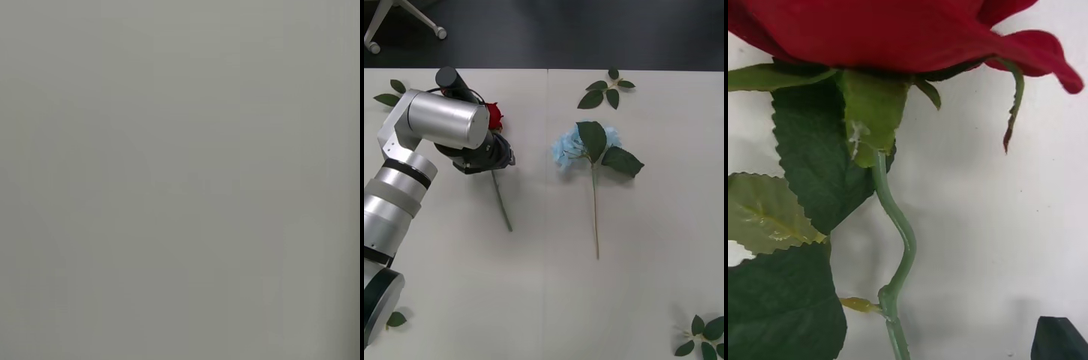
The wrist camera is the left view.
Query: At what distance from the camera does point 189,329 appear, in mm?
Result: 328 millimetres
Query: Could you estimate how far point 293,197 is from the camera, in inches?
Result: 12.3 inches
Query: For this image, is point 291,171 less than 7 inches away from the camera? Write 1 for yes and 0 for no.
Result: 0
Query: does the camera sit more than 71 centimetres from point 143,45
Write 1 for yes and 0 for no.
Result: 0
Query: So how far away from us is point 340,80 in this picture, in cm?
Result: 30.5 centimetres
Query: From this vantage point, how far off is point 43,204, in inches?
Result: 13.1 inches
